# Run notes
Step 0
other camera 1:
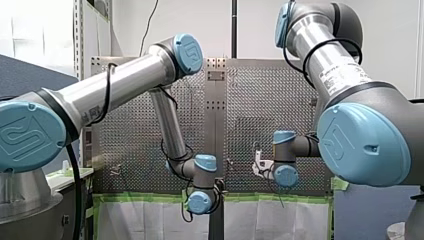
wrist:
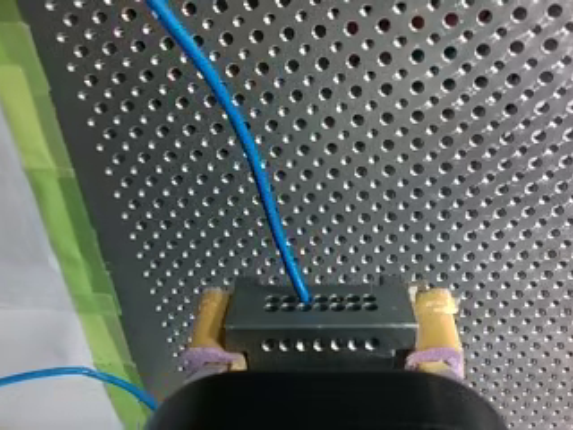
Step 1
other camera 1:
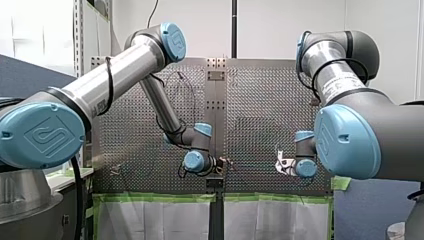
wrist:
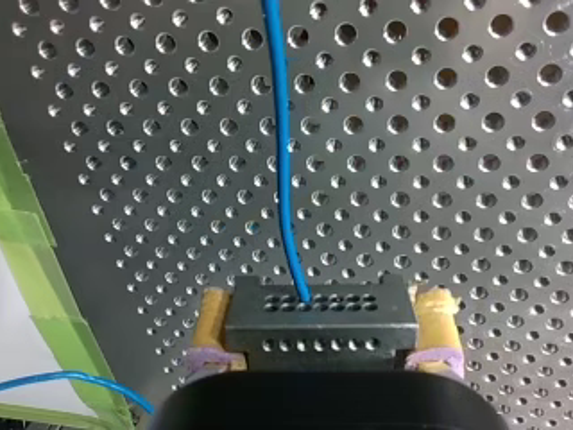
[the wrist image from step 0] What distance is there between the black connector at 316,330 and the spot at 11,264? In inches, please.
~18.2 inches
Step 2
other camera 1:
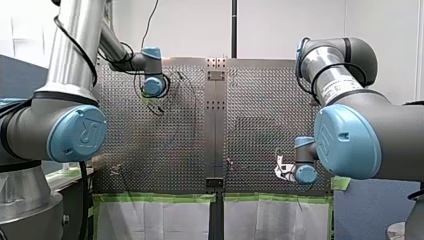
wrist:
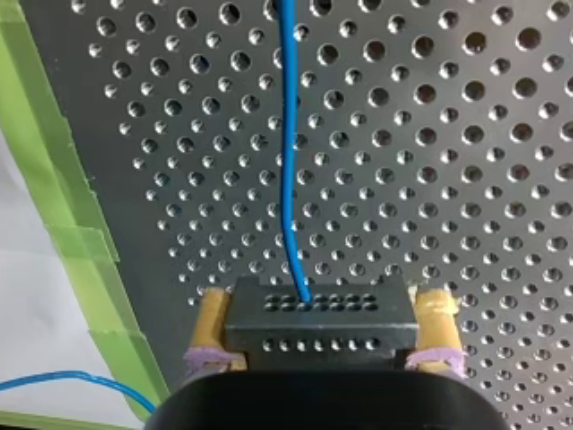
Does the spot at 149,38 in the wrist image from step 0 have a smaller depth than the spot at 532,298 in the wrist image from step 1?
no
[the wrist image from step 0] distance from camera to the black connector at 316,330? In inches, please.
~4.4 inches
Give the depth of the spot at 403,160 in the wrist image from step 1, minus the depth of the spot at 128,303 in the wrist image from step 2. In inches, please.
-4.5 inches
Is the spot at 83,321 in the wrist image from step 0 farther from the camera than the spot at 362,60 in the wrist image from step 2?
yes
